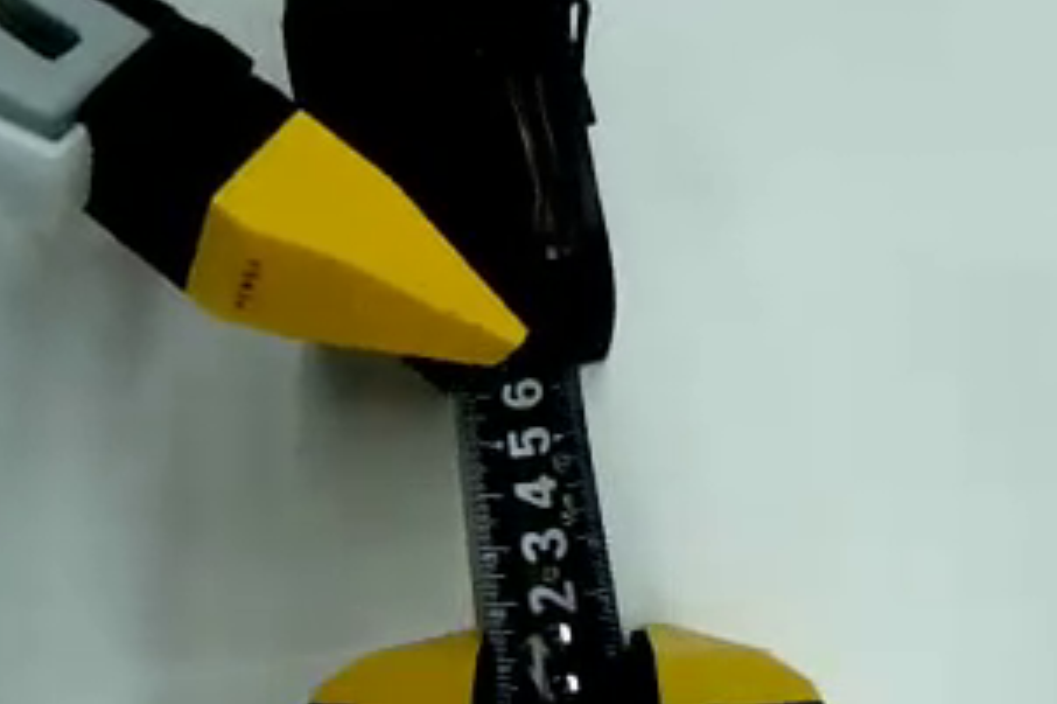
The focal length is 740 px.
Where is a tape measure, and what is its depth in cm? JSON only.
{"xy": [547, 611], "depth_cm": 10.9}
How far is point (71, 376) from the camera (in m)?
0.162
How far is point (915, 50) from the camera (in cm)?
18.8
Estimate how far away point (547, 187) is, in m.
0.111
